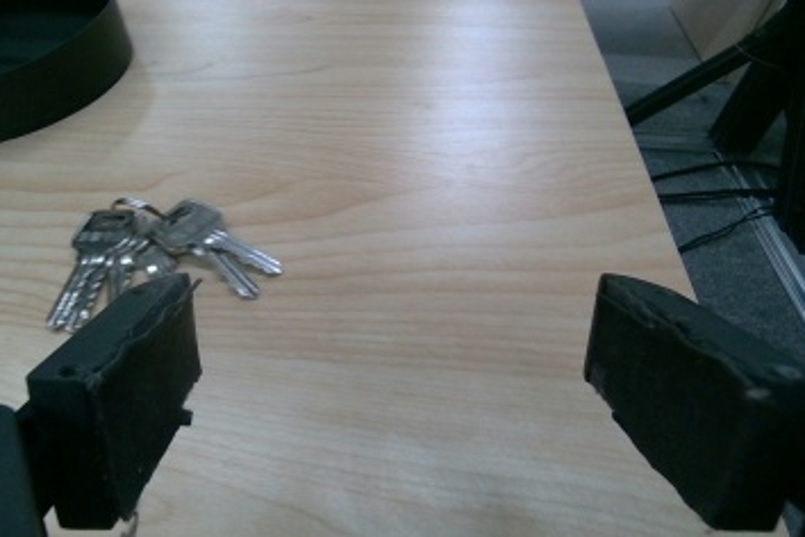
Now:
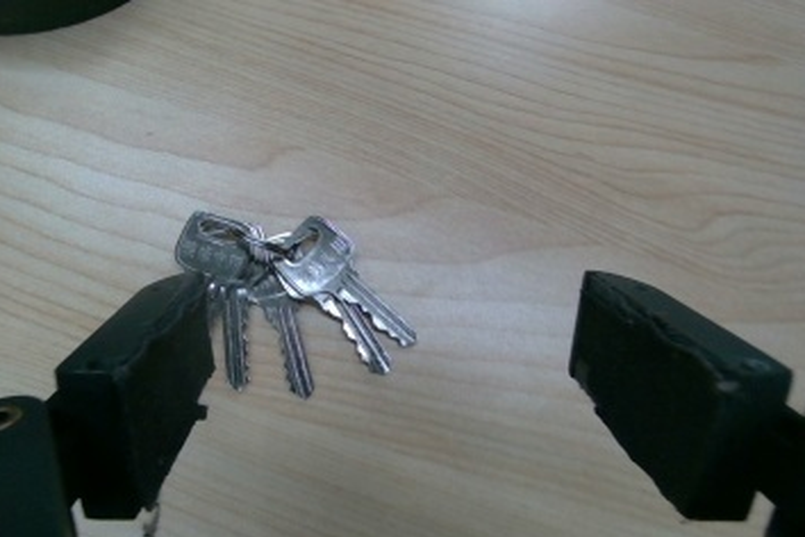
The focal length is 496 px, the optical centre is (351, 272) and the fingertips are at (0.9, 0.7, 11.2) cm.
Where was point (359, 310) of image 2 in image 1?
[227, 255]
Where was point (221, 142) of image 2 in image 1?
[119, 179]
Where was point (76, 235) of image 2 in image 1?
out of view
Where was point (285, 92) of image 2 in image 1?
[172, 145]
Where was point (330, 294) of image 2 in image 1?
[201, 246]
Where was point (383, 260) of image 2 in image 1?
[251, 225]
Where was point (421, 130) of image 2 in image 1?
[278, 148]
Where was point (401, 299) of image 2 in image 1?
[269, 247]
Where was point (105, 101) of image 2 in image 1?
[32, 171]
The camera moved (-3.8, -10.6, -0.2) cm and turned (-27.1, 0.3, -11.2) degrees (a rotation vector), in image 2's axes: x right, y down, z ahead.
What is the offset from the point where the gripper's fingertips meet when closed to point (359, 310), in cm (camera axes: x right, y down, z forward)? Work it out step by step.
Same point in image 1: (227, 255)
Lens distortion: small
Corrected for the turn = (227, 255) rotated by (27.1, -0.3, 11.2) degrees = (237, -32)
Parallax in y = -32 - 310 = -342 px
Pixels from centre = -32 - 272 = -304 px
Depth = (focal length · move down - pixels from centre · move ahead) / parallax = (496 · (-10.6) - (-304) · (-0.2)) / (-342) = (-5257.6 - 60.8) / (-342) = -5318.4 / (-342) = 15.6 cm
Right of the camera = (x - centre x) · depth / focal length = (359 - 351) · 15.6 / 496 = 0.3 cm
Down from the camera = (y - centre y) · depth / focal length = (310 - 272) · 15.6 / 496 = 1.2 cm
Offset = (right, down, depth) - fingertips = (0.3, 1.2, 15.6) - (0.9, 0.7, 11.2) = (-0.6, 0.5, 4.4) cm
Between the fingers? no
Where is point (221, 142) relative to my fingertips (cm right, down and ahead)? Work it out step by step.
Same point in image 1: (119, 179)
Lens distortion: small
Corrected for the turn = (119, 179) rotated by (27.1, -0.3, 11.2) degrees = (108, -174)
Parallax in y = -174 - 142 = -316 px
Pixels from centre = -174 - 272 = -446 px
Depth = (focal length · move down - pixels from centre · move ahead) / parallax = (496 · (-10.6) - (-446) · (-0.2)) / (-316) = (-5257.6 - 89.2) / (-316) = -5346.8 / (-316) = 16.9 cm
Right of the camera = (x - centre x) · depth / focal length = (221 - 351) · 16.9 / 496 = -4.4 cm
Down from the camera = (y - centre y) · depth / focal length = (142 - 272) · 16.9 / 496 = -4.4 cm
Offset = (right, down, depth) - fingertips = (-4.4, -4.4, 16.9) - (0.9, 0.7, 11.2) = (-5.3, -5.1, 5.7) cm
Between the fingers? no
